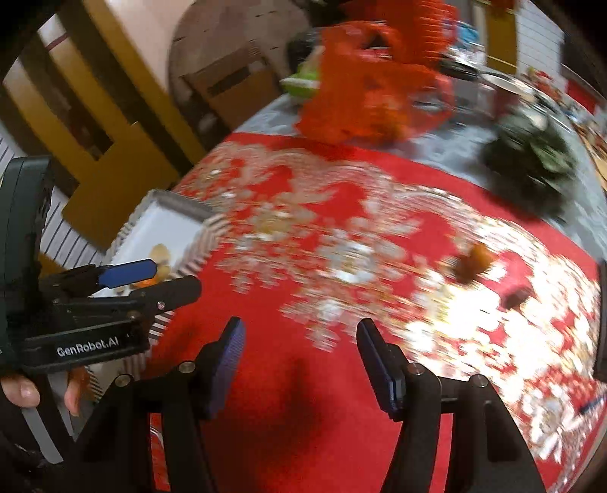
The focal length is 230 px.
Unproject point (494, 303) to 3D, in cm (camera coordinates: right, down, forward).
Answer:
(18.1, 3.9, 15.8)

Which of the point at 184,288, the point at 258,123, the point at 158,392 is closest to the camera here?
the point at 158,392

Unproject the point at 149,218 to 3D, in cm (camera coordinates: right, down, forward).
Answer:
(-29.1, -8.4, 37.9)

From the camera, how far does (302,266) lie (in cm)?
23.5

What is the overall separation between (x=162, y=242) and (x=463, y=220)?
41.8 cm

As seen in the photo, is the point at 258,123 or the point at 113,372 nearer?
the point at 113,372

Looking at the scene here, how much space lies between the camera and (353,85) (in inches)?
7.97

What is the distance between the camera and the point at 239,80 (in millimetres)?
698

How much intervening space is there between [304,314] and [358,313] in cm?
4.9

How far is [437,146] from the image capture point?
0.276 meters

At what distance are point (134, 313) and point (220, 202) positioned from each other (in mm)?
265

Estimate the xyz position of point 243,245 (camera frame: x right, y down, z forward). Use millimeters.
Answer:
(-67, -18, 272)

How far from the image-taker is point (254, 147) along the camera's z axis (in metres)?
0.379

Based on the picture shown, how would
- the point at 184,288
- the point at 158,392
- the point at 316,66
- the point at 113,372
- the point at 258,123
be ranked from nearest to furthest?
the point at 158,392, the point at 184,288, the point at 113,372, the point at 316,66, the point at 258,123

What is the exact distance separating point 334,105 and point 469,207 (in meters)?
0.212

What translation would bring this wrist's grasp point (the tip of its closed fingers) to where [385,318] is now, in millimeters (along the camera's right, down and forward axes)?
(73, 13, 58)

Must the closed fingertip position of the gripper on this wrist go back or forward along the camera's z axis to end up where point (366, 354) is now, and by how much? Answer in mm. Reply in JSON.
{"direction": "back", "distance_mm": 28}

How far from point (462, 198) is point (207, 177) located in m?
0.400

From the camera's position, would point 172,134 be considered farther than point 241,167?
Yes

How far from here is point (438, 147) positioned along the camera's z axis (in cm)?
27.4

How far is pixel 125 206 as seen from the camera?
1.951ft

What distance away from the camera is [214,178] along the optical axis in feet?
1.213

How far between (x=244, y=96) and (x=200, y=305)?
2.713 feet

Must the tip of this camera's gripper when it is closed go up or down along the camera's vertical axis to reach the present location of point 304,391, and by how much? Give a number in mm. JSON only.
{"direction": "down", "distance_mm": 75}

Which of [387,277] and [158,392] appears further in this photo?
[387,277]

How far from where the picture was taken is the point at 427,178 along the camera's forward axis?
0.244 m

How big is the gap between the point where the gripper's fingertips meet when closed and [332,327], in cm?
7.7
